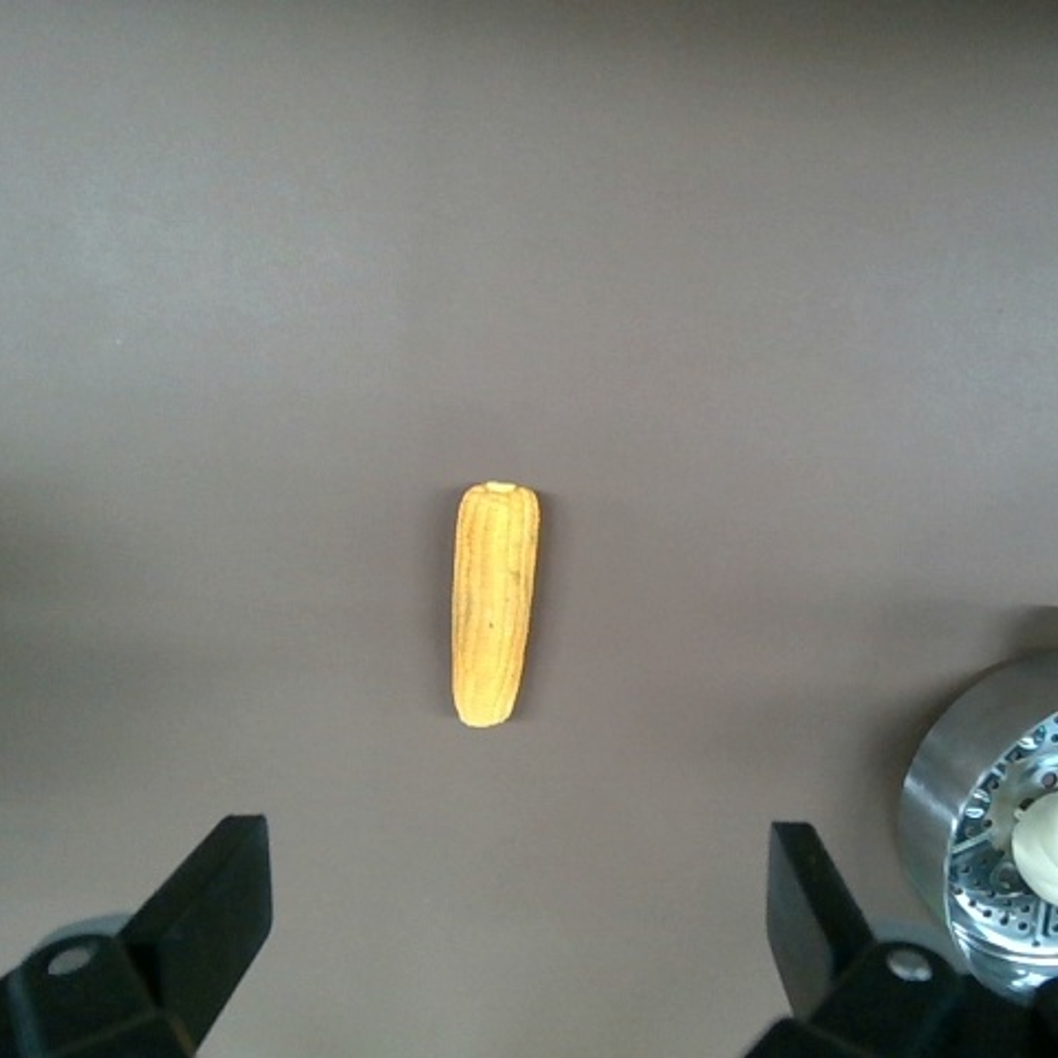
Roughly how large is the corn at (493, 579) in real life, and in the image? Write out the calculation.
Actual size ≈ 15.6 cm
Edge pixels: (481, 726), (501, 483)
Size in the image = sqrt((501 - 481)^2 + (726 - 483)^2) = 244 px
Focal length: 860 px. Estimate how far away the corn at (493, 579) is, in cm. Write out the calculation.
Distance from the camera = focal length * actual size / size in the image = 860 * 15.6 / 244 = 55.0 cm
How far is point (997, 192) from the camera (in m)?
0.53
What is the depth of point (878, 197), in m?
0.53
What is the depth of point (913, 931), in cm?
60.4
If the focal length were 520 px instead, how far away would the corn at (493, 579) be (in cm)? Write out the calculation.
Distance from the camera = focal length * actual size / size in the image = 520 * 15.6 / 244 = 33.2 cm
